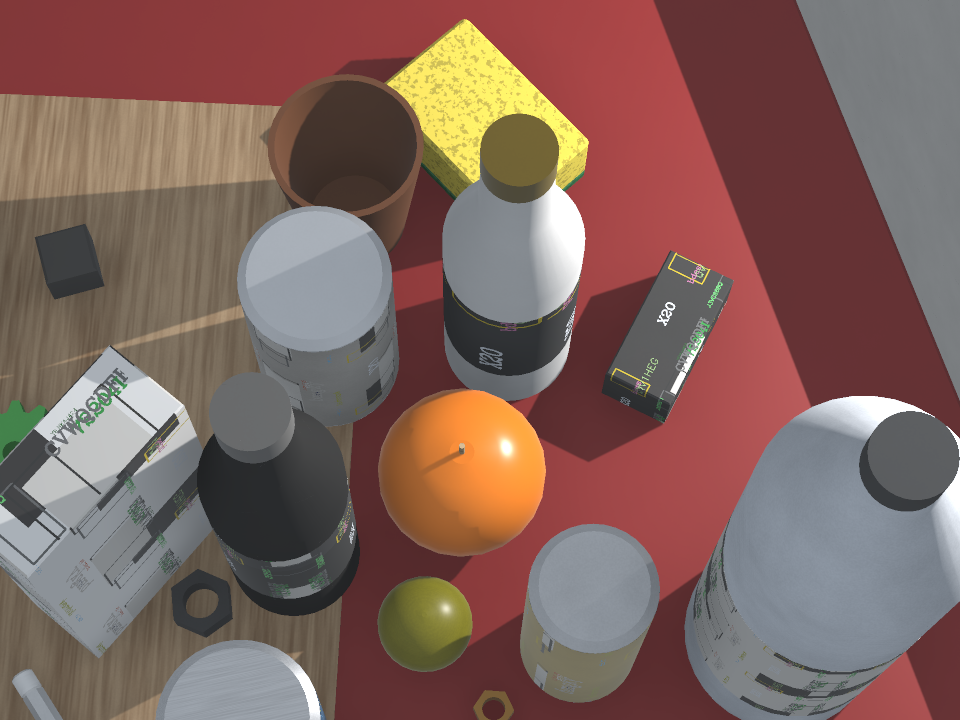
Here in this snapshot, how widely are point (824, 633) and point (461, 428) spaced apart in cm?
23.1

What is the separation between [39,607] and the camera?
1002mm

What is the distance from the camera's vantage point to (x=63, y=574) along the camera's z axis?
869 mm

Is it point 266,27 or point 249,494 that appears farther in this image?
point 266,27

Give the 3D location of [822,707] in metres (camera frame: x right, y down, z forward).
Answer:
(0.147, 0.149, 0.937)

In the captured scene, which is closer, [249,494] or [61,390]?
[249,494]

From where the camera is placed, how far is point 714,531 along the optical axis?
40.24 inches

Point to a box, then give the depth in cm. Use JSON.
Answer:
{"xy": [667, 336], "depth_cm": 101.7}

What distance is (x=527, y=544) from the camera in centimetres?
101.9

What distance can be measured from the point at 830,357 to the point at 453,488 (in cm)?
20.9

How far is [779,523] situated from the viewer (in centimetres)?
76.9

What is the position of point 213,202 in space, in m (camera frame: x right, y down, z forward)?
(-0.130, -0.077, 1.069)

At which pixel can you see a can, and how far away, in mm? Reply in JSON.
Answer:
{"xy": [322, 311], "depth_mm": 923}

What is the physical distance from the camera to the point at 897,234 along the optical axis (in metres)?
1.644

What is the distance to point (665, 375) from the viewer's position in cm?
101.2

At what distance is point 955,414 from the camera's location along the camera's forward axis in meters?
1.040

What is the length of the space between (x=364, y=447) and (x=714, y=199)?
211 millimetres

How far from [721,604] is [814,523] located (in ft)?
0.442

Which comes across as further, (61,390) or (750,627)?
(61,390)
